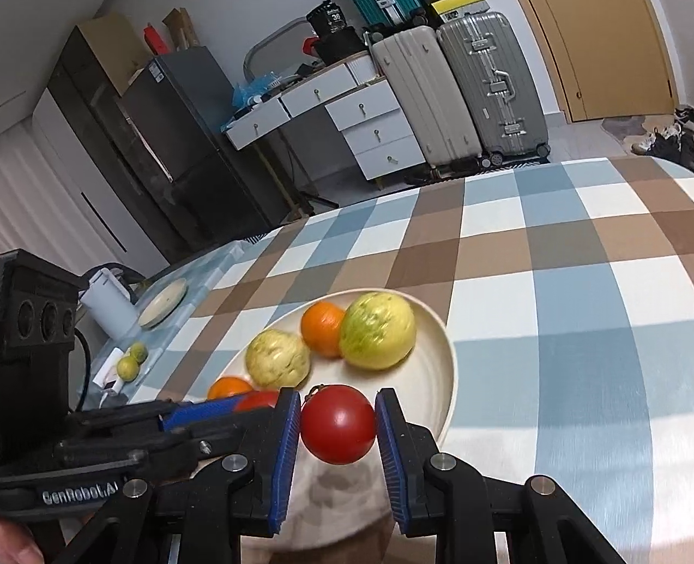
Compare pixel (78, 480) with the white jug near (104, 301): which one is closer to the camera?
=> Pixel (78, 480).
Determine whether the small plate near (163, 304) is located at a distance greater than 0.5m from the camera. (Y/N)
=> Y.
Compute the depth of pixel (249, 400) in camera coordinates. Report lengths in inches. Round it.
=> 7in.
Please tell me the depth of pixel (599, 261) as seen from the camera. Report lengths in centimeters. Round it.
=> 20cm.
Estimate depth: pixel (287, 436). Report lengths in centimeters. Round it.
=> 9cm.
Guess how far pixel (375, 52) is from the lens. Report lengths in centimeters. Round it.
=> 130cm.
